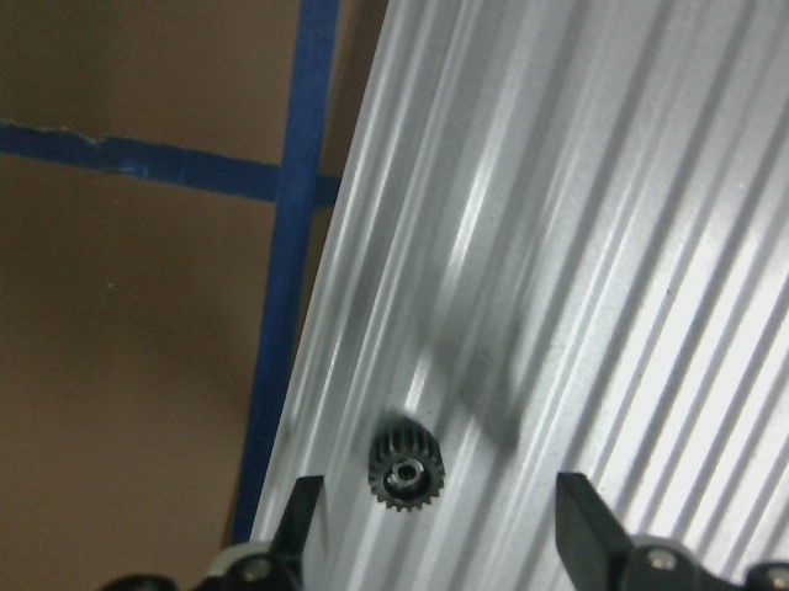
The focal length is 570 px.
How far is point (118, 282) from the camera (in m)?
0.161
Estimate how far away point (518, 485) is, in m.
0.174
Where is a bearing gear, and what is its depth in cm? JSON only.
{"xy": [407, 467], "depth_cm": 16.1}
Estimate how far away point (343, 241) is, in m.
0.153
